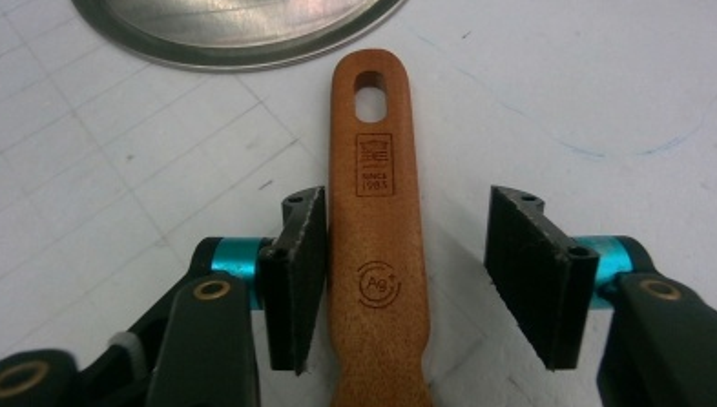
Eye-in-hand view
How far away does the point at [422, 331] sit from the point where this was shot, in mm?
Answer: Around 93 mm.
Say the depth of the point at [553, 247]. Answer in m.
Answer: Around 0.067 m.
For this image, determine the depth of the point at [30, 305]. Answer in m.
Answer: Around 0.104 m.
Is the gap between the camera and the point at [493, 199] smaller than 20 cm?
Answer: Yes.
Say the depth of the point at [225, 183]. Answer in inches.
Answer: Around 4.6 in.
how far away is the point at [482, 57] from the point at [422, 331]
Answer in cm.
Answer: Around 9.4 cm.
